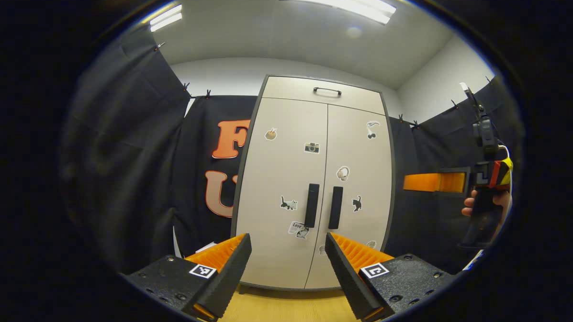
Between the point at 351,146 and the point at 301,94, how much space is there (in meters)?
0.300

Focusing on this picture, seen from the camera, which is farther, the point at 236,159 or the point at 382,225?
the point at 236,159

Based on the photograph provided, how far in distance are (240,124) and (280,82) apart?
1.637 ft

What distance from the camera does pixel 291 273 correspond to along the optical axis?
38.6 cm

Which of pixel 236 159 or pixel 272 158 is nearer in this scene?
pixel 272 158

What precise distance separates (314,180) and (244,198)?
0.746 ft

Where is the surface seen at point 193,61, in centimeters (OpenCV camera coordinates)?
(-158.8, -190.1, 166.6)

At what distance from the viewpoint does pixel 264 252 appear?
0.409 meters

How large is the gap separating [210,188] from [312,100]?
82.2 cm

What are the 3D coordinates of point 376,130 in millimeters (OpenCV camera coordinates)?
(337, -130, 493)

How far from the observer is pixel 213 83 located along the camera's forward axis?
155.8cm

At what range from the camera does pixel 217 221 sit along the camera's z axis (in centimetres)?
86.0

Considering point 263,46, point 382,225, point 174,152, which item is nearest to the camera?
point 382,225

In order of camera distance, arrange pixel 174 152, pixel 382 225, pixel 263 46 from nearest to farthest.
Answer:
pixel 382 225, pixel 174 152, pixel 263 46

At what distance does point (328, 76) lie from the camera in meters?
1.733

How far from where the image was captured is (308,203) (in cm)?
41.4

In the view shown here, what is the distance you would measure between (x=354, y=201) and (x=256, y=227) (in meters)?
0.322

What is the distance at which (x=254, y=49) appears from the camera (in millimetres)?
1602

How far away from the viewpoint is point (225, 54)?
1.652m

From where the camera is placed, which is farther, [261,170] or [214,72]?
[214,72]

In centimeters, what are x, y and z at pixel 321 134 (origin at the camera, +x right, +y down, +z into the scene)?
(11.9, -10.3, 49.9)

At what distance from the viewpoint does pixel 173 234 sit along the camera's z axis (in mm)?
700

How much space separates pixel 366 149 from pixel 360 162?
5.7cm
